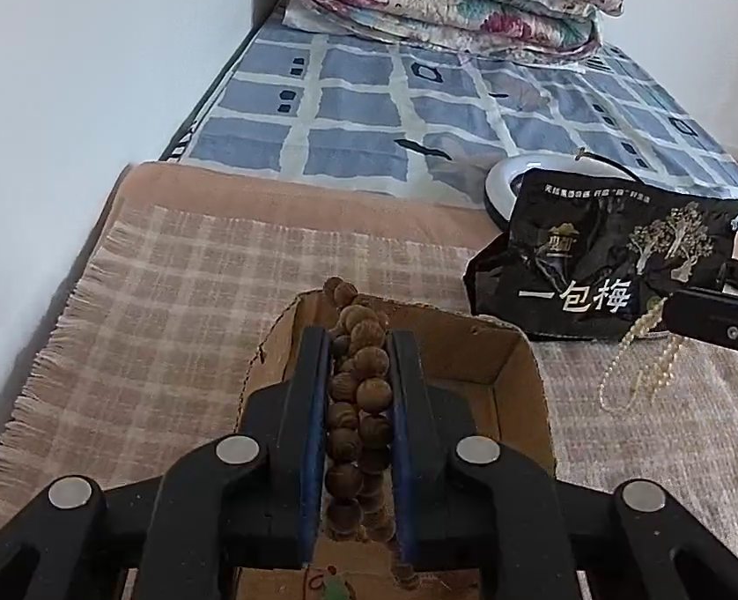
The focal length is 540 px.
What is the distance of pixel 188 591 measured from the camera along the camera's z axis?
5.3cm

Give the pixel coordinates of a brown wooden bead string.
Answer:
(356, 418)

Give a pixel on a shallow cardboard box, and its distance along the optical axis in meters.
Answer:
[514, 383], 0.368 meters

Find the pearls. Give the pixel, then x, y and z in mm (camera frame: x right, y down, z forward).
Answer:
[649,373], at (247, 73, 436)

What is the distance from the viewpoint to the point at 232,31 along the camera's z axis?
2.823ft

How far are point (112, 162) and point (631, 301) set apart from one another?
0.50 metres

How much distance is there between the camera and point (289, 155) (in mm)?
636

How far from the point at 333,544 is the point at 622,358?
11.78 inches

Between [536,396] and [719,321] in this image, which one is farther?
[536,396]

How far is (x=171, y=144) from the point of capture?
640 mm

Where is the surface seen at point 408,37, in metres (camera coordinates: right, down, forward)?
(0.084, -0.533, 1.018)

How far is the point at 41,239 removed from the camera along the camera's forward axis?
0.36 m

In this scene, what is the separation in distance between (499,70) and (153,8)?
748 millimetres

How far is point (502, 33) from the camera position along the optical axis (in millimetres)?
1021

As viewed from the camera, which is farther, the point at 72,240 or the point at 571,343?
the point at 571,343

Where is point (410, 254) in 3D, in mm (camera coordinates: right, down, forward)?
(39, -43, 508)

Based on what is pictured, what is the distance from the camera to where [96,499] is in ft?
0.22

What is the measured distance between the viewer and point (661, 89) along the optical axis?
115.9cm

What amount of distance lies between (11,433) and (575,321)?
0.43 meters

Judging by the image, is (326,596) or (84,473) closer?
(326,596)
